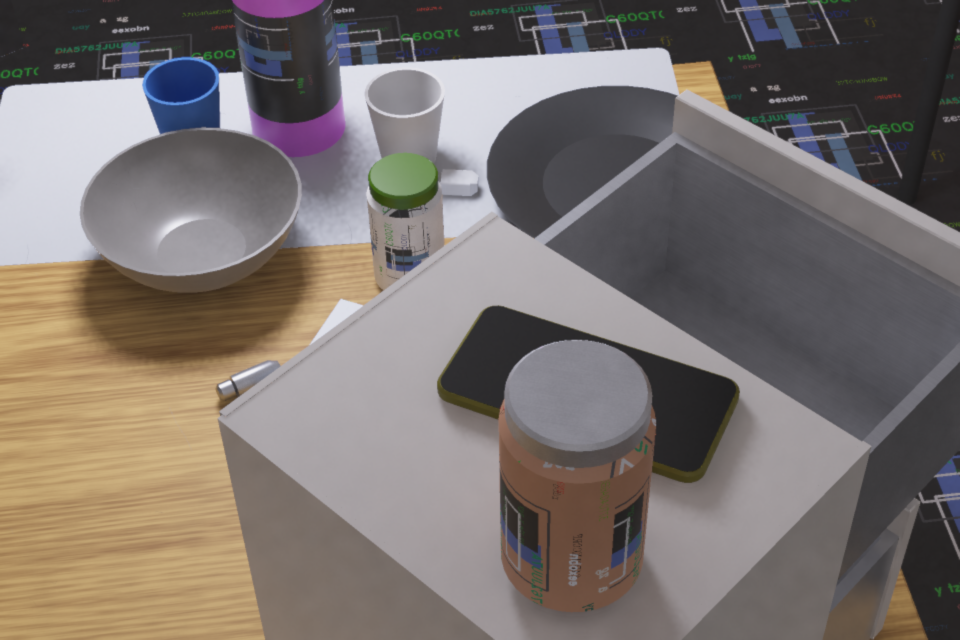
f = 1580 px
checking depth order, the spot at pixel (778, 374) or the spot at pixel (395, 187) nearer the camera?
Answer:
The spot at pixel (778, 374).
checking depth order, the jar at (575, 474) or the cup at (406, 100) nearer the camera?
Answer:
The jar.
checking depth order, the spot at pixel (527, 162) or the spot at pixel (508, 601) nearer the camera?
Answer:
The spot at pixel (508, 601).
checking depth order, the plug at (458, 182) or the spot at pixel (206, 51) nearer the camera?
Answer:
The plug at (458, 182).
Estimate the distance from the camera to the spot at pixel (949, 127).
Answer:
2.44 meters.
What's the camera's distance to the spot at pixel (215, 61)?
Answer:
2.60 meters.
